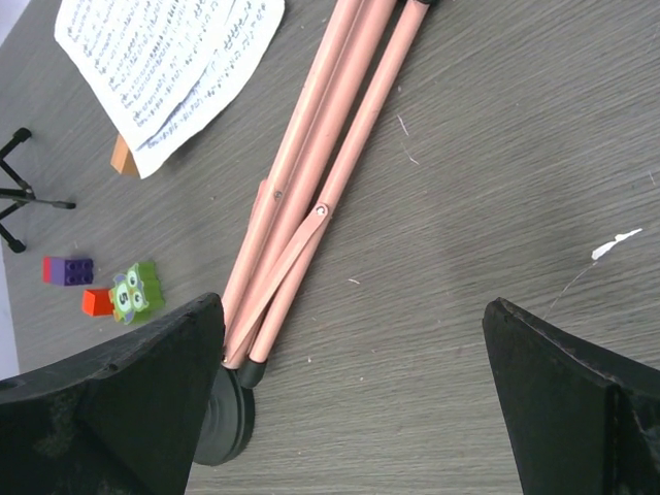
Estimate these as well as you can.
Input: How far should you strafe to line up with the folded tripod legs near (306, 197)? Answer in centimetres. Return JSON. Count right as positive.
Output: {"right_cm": -3.4}
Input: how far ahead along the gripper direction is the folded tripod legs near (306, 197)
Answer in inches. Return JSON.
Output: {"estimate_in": 5.7}
